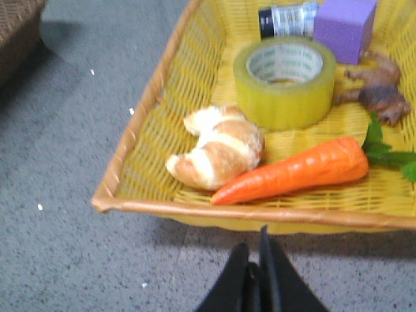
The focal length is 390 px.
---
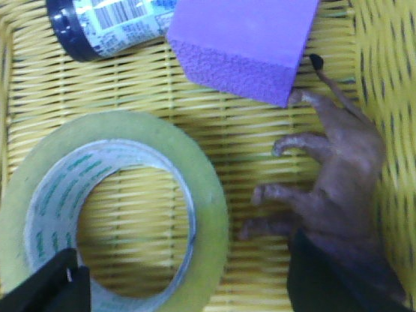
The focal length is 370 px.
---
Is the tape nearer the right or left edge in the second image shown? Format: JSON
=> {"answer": "left"}
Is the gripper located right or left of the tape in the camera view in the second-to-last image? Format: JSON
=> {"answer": "left"}
